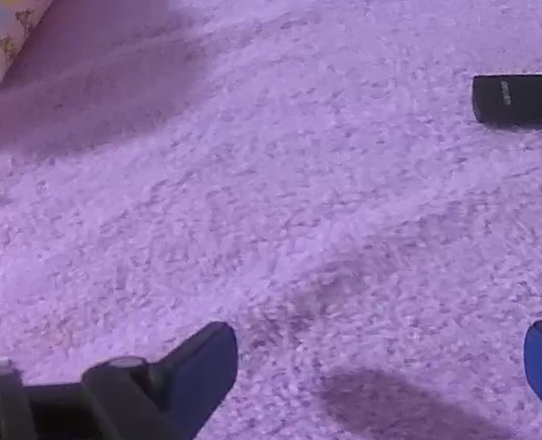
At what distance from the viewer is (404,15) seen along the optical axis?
25.2cm

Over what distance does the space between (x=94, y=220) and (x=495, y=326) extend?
15.1 cm

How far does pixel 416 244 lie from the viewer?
193 millimetres

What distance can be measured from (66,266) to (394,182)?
126mm

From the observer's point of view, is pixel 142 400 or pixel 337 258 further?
pixel 337 258

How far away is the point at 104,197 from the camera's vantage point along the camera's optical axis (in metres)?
0.229

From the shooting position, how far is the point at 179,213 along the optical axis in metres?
0.218

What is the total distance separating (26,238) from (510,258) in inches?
7.21

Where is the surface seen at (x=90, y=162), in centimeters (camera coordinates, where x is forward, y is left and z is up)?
(24.0, 7.6, 2.3)

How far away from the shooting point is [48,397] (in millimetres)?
95

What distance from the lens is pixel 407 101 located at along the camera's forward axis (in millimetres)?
226

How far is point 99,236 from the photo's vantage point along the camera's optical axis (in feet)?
0.721

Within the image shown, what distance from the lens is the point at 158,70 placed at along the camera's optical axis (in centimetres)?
26.0

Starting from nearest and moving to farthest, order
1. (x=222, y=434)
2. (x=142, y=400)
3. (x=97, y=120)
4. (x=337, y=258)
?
(x=142, y=400)
(x=222, y=434)
(x=337, y=258)
(x=97, y=120)

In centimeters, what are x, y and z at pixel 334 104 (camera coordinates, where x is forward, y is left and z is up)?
(23.1, -2.5, 4.6)

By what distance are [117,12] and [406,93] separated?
16.1 centimetres

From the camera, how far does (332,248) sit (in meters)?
0.198

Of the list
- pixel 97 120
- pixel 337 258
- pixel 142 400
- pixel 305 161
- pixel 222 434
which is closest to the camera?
pixel 142 400

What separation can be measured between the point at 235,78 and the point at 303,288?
10.3 centimetres

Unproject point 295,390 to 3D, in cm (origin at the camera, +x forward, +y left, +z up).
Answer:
(17.7, -0.6, -5.2)

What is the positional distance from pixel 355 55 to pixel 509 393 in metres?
0.152

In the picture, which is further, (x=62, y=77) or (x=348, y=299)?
(x=62, y=77)

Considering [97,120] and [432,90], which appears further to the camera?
[97,120]
